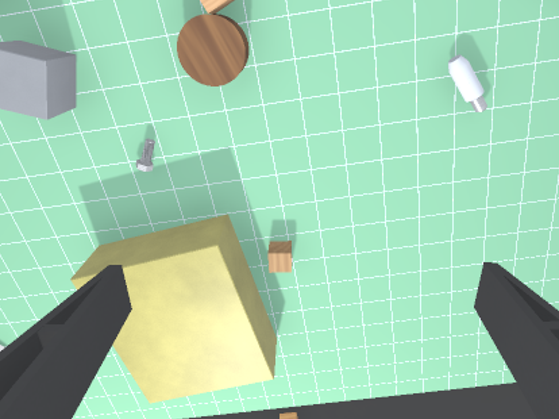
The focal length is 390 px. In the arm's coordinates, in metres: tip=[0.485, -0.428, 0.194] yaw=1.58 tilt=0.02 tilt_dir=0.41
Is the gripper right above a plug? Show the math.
Plug: pixel (467, 83)
Where the gripper would land: (299, 101)
Gap right in the image ≈ 0.129 m
Gap up in the image ≈ 0.016 m
Image right, in the arm's axes = (cos(yaw), sin(yaw)) = (cos(1.58), sin(1.58)) = (-0.009, 1.000)
Image up, in the arm's axes = (-sin(yaw), cos(yaw)) = (-1.000, -0.009)
Move = gap right * image right + gap up * image up = 0.129 * (-0.009, 1.000) + 0.016 * (-1.000, -0.009) = (-0.017, 0.129) m
Target = tip + move = (0.485, -0.428) + (-0.017, 0.129) = (0.468, -0.299) m
Distance to move = sqrt((-0.017)^2 + 0.129^2) = 0.130 m
Lined up (within 0.02 m)? 0.130 >= 0.02, so no
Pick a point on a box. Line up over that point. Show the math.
Box: pixel (188, 310)
Where the gripper would land: (299, 101)
Gap right in the image ≈ -0.099 m
Gap up in the image ≈ -0.169 m
Image right, in the arm's axes = (cos(yaw), sin(yaw)) = (cos(1.58), sin(1.58)) = (-0.009, 1.000)
Image up, in the arm's axes = (-sin(yaw), cos(yaw)) = (-1.000, -0.009)
Move = gap right * image right + gap up * image up = -0.099 * (-0.009, 1.000) + (-0.169) * (-1.000, -0.009) = (0.170, -0.097) m
Target = tip + move = (0.485, -0.428) + (0.170, -0.097) = (0.655, -0.525) m
Distance to move = sqrt(0.170^2 + (-0.097)^2) = 0.196 m
Lined up before the move (within 0.02 m)? 0.196 >= 0.02, so no
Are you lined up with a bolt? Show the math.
Bolt: pixel (146, 157)
Where the gripper would land: (299, 101)
Gap right in the image ≈ -0.128 m
Gap up in the image ≈ -0.044 m
Image right, in the arm's axes = (cos(yaw), sin(yaw)) = (cos(1.58), sin(1.58)) = (-0.009, 1.000)
Image up, in the arm's axes = (-sin(yaw), cos(yaw)) = (-1.000, -0.009)
Move = gap right * image right + gap up * image up = -0.128 * (-0.009, 1.000) + (-0.044) * (-1.000, -0.009) = (0.045, -0.128) m
Target = tip + move = (0.485, -0.428) + (0.045, -0.128) = (0.530, -0.556) m
Distance to move = sqrt(0.045^2 + (-0.128)^2) = 0.136 m
Lined up (within 0.02 m)? 0.136 >= 0.02, so no
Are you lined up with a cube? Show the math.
Cube: pixel (29, 79)
Where the gripper would land: (299, 101)
Gap right in the image ≈ -0.186 m
Gap up in the image ≈ 0.025 m
Image right, in the arm's axes = (cos(yaw), sin(yaw)) = (cos(1.58), sin(1.58)) = (-0.009, 1.000)
Image up, in the arm's axes = (-sin(yaw), cos(yaw)) = (-1.000, -0.009)
Move = gap right * image right + gap up * image up = -0.186 * (-0.009, 1.000) + 0.025 * (-1.000, -0.009) = (-0.023, -0.186) m
Target = tip + move = (0.485, -0.428) + (-0.023, -0.186) = (0.462, -0.614) m
Distance to move = sqrt((-0.023)^2 + (-0.186)^2) = 0.187 m
Lined up (within 0.02 m)? 0.187 >= 0.02, so no
